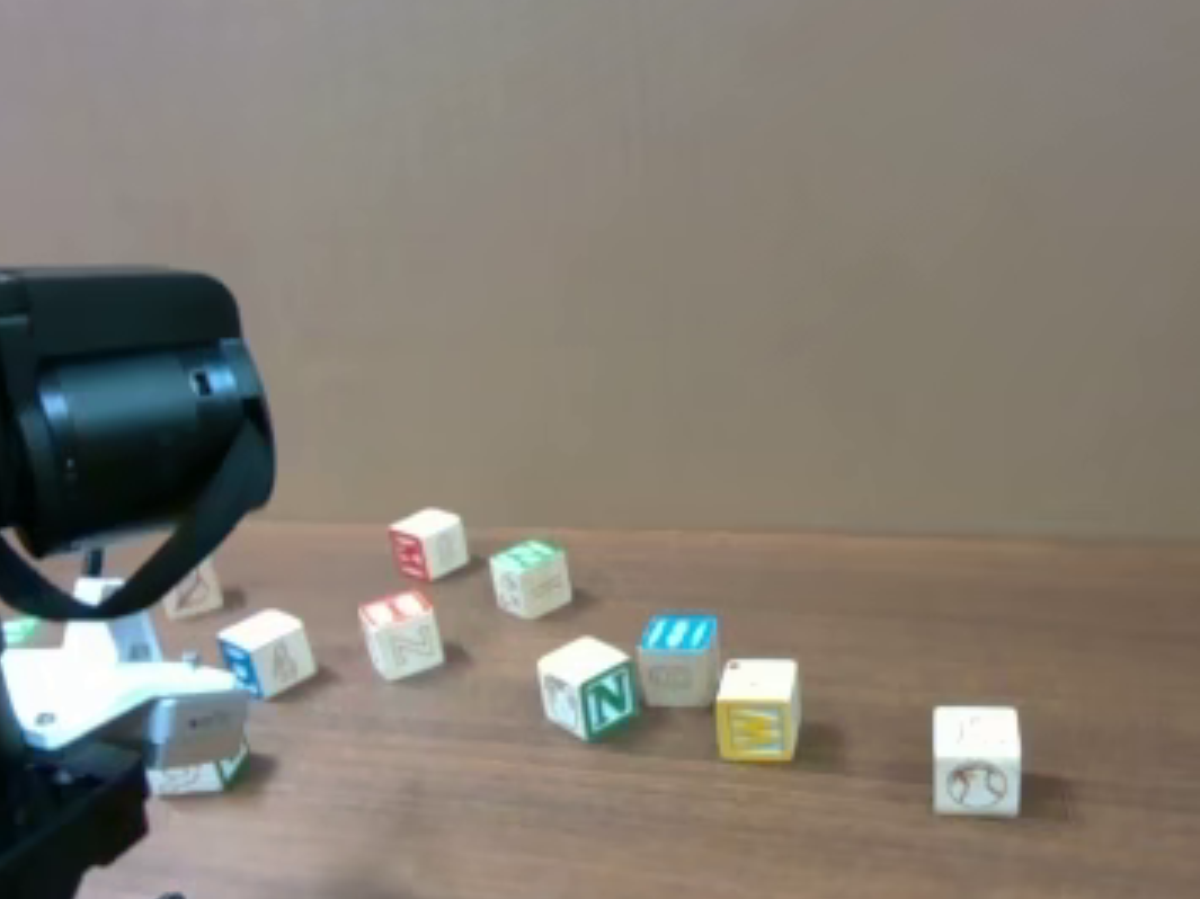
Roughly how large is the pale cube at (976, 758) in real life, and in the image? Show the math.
True size ≈ 3.8 cm
Edges: (976, 708), (976, 812)
Size in pixels = 812 - 708 = 104 px
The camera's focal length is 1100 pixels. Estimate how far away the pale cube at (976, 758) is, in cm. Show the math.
Depth = focal length * true size / size in pixels = 1100 * 3.8 / 104 = 40.2 cm
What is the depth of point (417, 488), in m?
0.715
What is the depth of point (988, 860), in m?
0.379
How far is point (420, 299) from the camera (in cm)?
65.7
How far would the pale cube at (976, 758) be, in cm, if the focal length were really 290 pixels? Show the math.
Depth = focal length * true size / size in pixels = 290 * 3.8 / 104 = 10.6 cm
